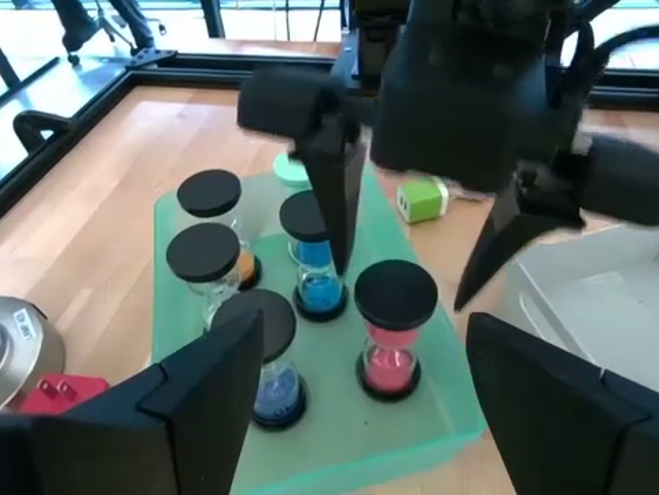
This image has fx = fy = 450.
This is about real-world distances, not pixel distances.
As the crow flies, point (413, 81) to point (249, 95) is 3.4 inches.
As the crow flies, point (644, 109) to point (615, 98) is 1.5 inches.
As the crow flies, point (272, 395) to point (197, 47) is 24.7 inches.
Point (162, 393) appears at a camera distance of 2.5 inches.
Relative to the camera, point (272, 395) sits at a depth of 11.2 inches.
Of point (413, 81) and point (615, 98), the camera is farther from point (615, 98).
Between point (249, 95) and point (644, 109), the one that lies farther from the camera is point (644, 109).
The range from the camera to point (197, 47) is 28.2 inches.
